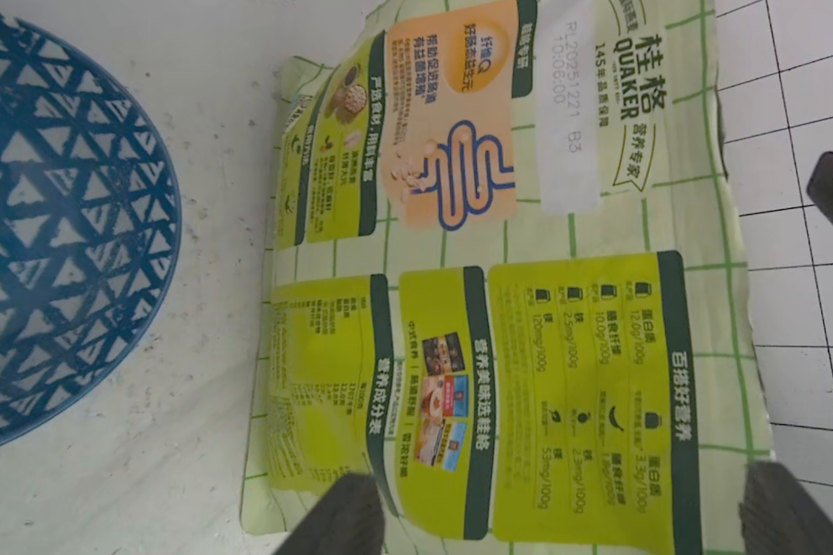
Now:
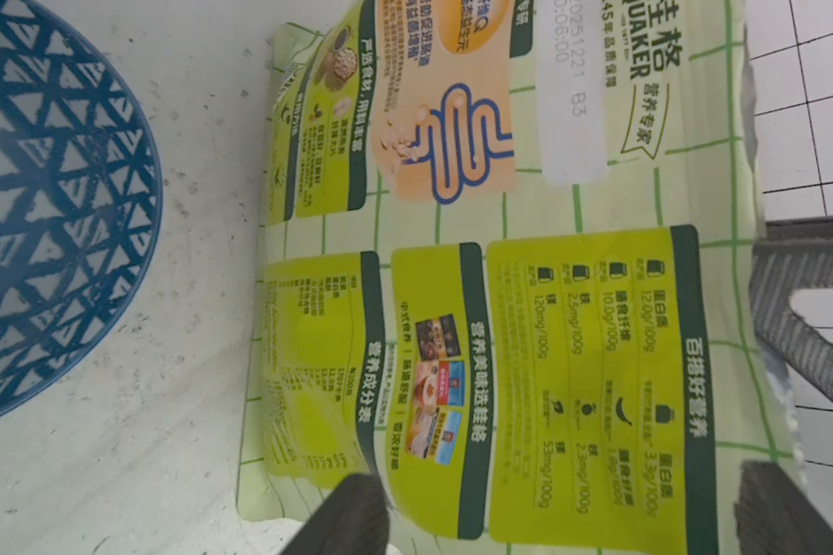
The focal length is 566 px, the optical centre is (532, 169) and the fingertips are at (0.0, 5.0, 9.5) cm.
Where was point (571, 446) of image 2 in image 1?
[568, 452]
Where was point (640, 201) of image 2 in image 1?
[630, 229]
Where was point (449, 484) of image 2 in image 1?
[455, 489]
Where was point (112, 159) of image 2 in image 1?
[134, 189]
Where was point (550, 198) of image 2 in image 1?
[547, 226]
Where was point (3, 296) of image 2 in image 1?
[29, 317]
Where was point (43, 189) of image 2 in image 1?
[67, 216]
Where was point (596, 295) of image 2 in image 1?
[589, 315]
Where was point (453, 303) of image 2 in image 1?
[458, 322]
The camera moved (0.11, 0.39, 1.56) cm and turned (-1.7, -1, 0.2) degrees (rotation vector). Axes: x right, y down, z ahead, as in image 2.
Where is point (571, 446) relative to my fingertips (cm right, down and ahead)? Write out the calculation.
In image 1: (568, 452)
Lens distortion: small, but non-square pixels can throw off triangulation
Depth by eye ≈ 14.0 cm
Right of the camera ≈ 1.0 cm
Down from the camera ≈ 6.4 cm
From the fingertips = (right, down, depth) − fingertips = (1.0, 6.4, 14.0) − (0.0, 5.0, 9.5) = (1.0, 1.4, 4.5) cm
If I closed now, would that point be between the fingertips? no
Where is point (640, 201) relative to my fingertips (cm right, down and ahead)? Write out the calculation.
In image 1: (630, 229)
Lens distortion: small, but non-square pixels can throw off triangulation
Depth by eye ≈ 14.1 cm
Right of the camera = (x − centre x) × depth ÷ focal length = (640 − 532) × 14.1 ÷ 566 = 2.7 cm
Down from the camera = (y − centre y) × depth ÷ focal length = (201 − 169) × 14.1 ÷ 566 = 0.8 cm
From the fingertips = (right, down, depth) − fingertips = (2.7, 0.8, 14.1) − (0.0, 5.0, 9.5) = (2.7, -4.2, 4.6) cm
If I closed now, would that point be between the fingertips? no
